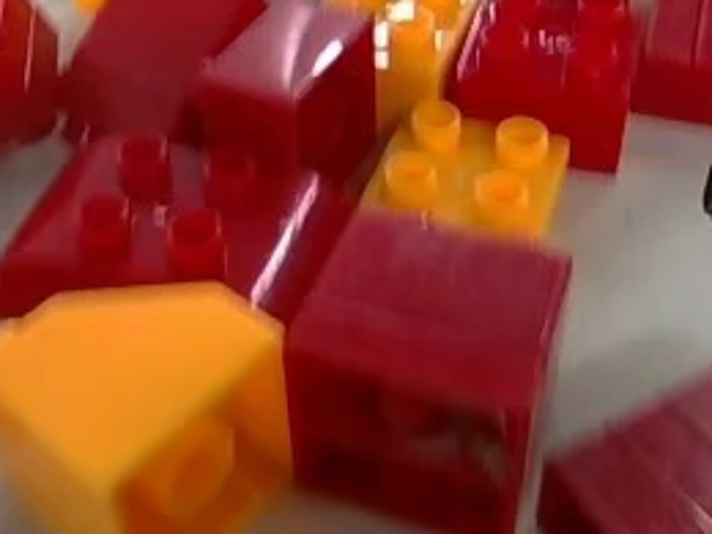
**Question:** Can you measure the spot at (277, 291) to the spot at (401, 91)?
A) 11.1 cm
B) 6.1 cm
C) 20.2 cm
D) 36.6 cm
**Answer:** B

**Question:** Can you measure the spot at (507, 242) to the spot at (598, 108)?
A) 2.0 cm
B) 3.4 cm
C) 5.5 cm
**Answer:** C

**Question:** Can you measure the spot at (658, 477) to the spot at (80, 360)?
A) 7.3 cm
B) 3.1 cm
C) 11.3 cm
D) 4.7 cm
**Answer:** A

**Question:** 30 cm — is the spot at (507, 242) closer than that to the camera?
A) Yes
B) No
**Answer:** A

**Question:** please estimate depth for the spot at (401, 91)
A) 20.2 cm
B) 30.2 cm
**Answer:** A

